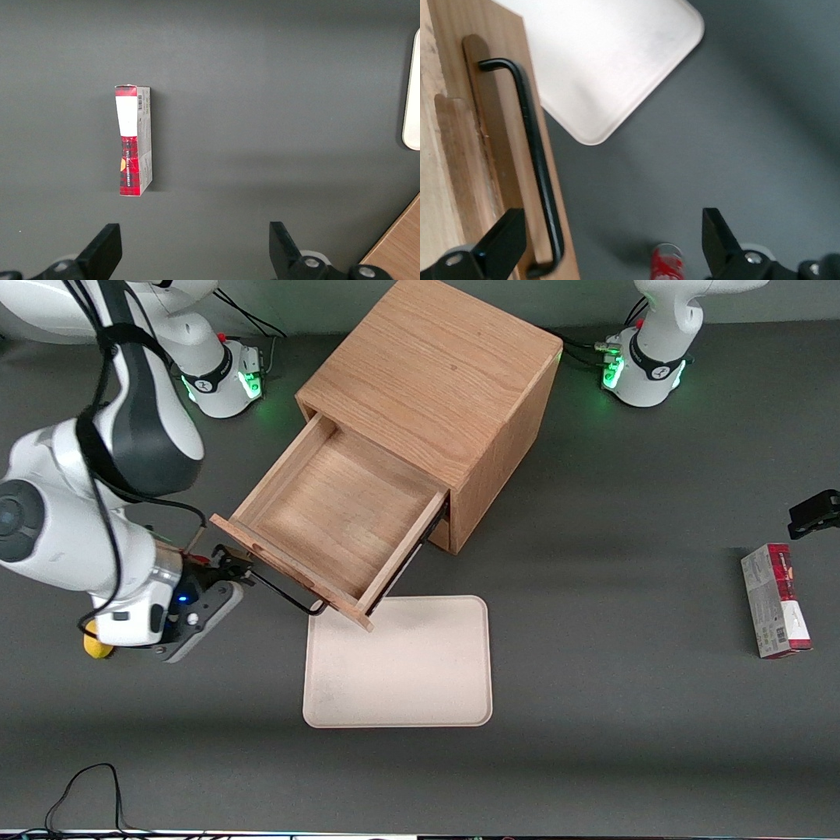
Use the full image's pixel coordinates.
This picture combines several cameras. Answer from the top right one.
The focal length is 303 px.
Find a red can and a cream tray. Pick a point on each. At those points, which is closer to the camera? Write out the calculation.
Red can: pixel (666, 270), depth ≈ 42.4 cm
Cream tray: pixel (587, 32), depth ≈ 47.5 cm
Depths: 42.4 < 47.5
Closer: red can
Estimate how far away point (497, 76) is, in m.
0.251
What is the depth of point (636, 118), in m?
0.479
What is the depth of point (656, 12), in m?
0.459
